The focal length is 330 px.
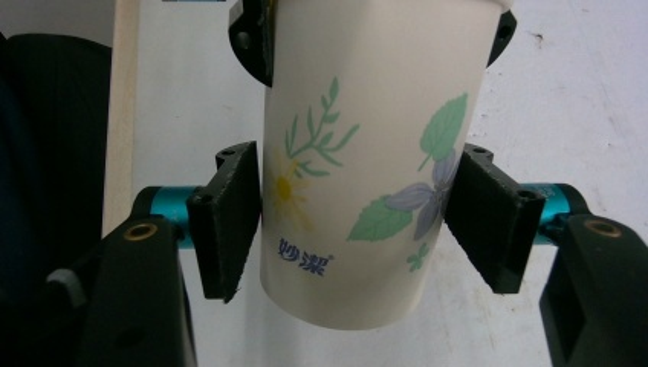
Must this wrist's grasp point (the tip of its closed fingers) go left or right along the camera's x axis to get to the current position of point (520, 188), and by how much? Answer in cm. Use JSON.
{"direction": "right", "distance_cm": 3.4}

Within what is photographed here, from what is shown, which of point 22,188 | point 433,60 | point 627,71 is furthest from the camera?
point 627,71

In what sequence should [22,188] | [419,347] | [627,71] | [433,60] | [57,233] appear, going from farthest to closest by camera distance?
[627,71] > [57,233] > [22,188] > [419,347] > [433,60]

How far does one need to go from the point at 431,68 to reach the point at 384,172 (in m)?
0.022

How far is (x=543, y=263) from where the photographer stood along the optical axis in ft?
0.595

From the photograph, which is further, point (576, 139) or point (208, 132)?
point (576, 139)

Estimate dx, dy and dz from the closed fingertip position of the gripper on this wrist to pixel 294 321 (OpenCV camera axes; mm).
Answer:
(-22, 56, 37)

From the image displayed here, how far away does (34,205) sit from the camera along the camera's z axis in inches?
8.12

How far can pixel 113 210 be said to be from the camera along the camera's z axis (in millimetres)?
150

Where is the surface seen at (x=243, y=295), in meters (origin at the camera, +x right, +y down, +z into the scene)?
(-0.036, 0.050, 0.148)

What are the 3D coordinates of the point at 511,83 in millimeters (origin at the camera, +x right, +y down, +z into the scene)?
(123, -65, 216)

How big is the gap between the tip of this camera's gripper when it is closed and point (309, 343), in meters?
0.075

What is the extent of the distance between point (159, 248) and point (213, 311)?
98mm

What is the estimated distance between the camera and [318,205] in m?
0.072

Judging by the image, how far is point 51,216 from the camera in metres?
0.218

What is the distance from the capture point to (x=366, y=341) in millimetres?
152

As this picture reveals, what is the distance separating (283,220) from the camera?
78 mm

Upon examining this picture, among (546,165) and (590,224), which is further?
(546,165)

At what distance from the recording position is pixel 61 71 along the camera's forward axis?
10.40 inches

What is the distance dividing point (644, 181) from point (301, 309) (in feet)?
0.823

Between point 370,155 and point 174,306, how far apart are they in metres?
0.043

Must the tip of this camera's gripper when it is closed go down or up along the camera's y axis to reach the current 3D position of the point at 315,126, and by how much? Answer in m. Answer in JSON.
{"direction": "up", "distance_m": 0.018}

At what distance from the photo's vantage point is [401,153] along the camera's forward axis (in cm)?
6.6

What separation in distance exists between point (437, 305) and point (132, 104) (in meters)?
0.182

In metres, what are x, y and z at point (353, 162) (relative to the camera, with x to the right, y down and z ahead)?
(0.006, -0.004, 0.066)

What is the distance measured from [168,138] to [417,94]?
138 mm
